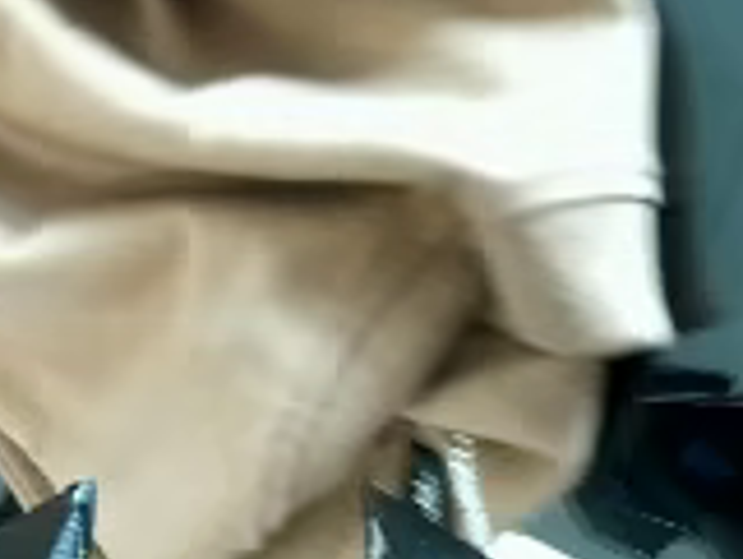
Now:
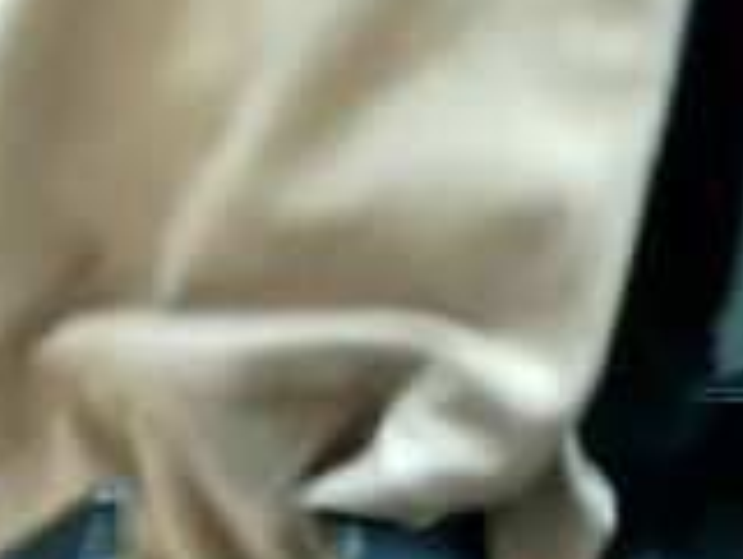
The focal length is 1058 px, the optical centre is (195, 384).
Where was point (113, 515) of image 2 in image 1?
on the gripper
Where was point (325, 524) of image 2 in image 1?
on the gripper
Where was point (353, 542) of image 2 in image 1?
on the gripper
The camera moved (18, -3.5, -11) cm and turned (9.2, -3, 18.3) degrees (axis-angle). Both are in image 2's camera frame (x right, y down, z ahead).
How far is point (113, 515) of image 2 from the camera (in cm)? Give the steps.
In image 1: it moves with the camera, so can't triangulate
Depth ~ 15.0 cm
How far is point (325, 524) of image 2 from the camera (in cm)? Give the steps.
In image 1: it moves with the camera, so can't triangulate
Depth ~ 15.8 cm
